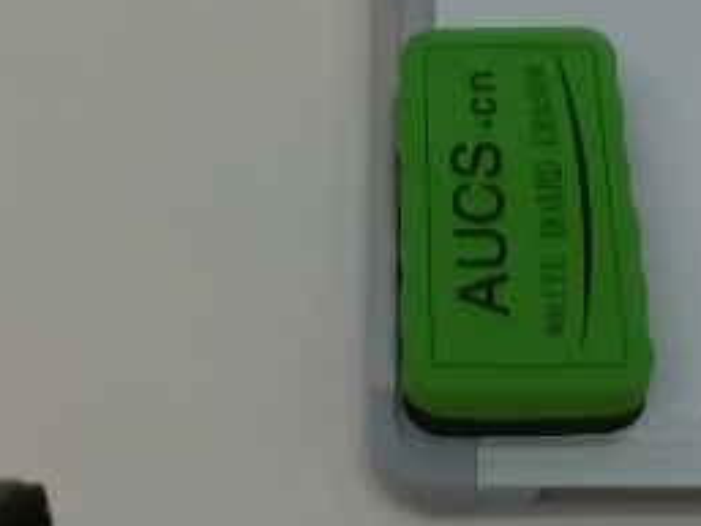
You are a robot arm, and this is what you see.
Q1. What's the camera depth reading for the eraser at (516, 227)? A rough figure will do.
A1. The camera is 41 centimeters from the eraser at (516, 227).

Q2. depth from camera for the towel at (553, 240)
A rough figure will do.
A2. No towel in view, so I can't say.

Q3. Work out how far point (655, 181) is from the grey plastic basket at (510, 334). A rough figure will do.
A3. There isn't a grey plastic basket in this view.

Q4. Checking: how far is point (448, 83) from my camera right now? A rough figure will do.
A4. I'd say 44 centimeters.

